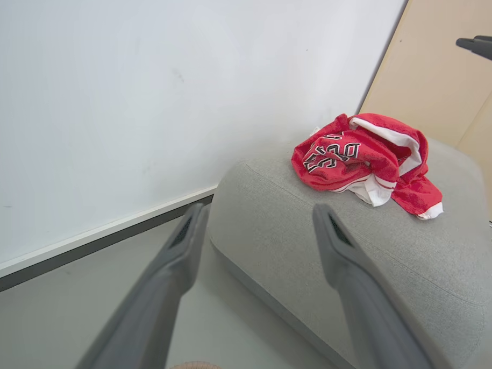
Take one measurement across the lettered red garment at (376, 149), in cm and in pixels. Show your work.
Real span ≈ 15.9 cm
Opposite edges: (363, 199), (386, 116)
Span in pixels = sqrt((386 - 363)^2 + (199 - 116)^2) = 86 px
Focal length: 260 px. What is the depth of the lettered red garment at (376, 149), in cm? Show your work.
Depth = focal length * real span / span in pixels = 260 * 15.9 / 86 = 48.1 cm
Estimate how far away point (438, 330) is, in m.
0.384
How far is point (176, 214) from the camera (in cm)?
83.4
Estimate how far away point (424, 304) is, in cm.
39.2
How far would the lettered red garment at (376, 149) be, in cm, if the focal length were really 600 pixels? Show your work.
Depth = focal length * real span / span in pixels = 600 * 15.9 / 86 = 110.9 cm
